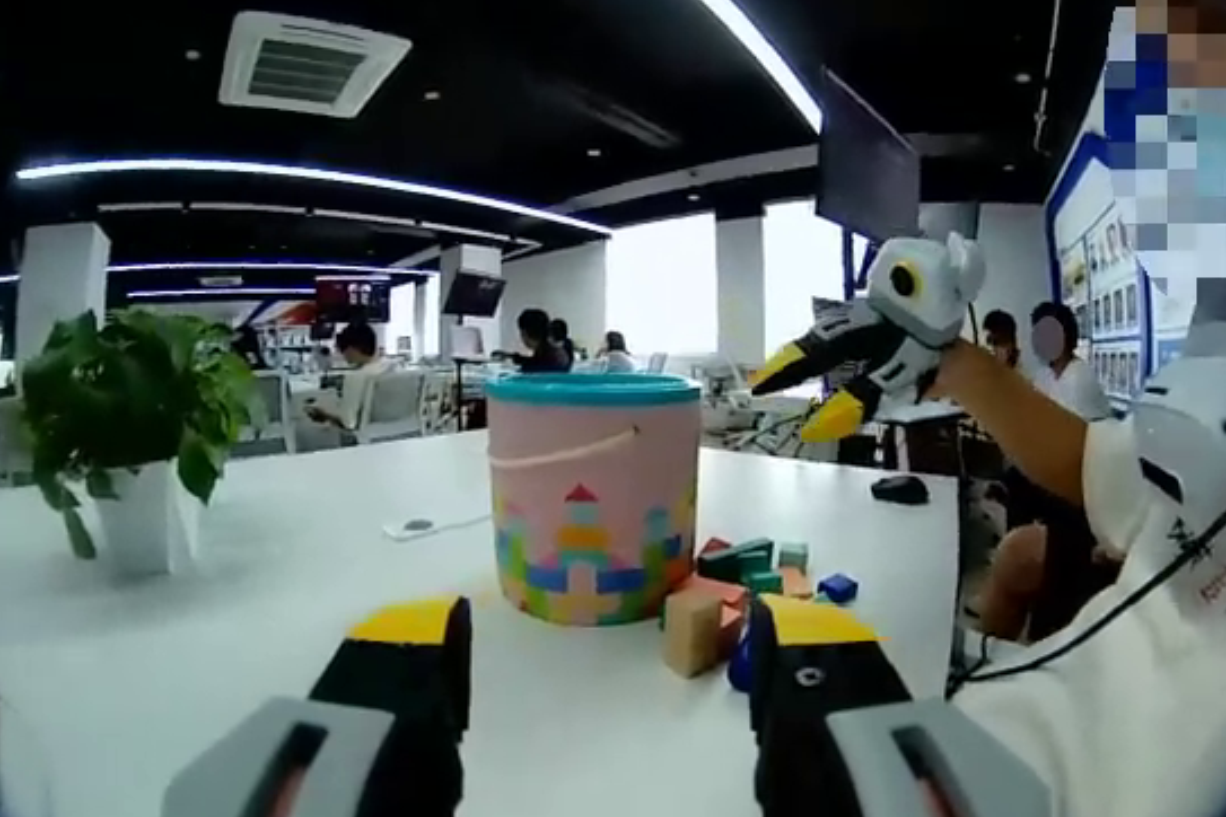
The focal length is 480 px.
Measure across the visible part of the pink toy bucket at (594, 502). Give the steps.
Real size ≈ 17.8 cm
Opposite edges: (491, 498), (696, 498)
Size in the image = 696 - 491 = 205 px
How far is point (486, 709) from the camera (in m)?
0.258
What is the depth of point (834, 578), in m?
0.396
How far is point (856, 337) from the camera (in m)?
0.328
